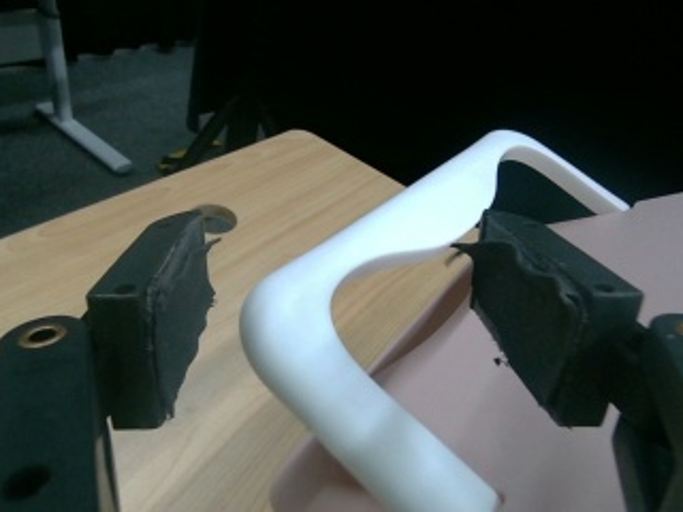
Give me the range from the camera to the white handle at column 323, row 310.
about 4.6 inches
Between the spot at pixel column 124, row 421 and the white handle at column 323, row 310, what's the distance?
about 2.1 inches
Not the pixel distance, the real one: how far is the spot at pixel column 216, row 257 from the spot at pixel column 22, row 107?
about 69.8 inches
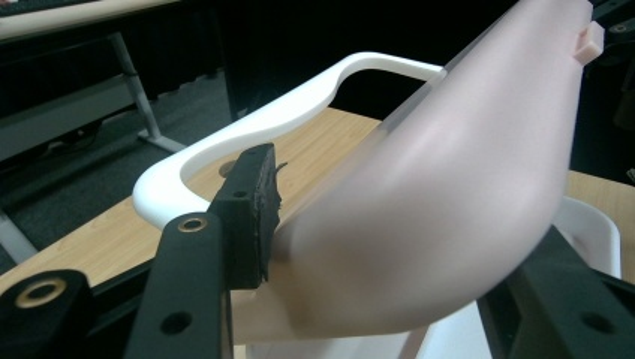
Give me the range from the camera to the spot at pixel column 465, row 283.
about 2.4 inches
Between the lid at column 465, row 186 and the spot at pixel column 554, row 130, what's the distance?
about 1.3 inches
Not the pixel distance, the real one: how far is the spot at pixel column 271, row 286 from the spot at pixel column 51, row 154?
about 88.0 inches
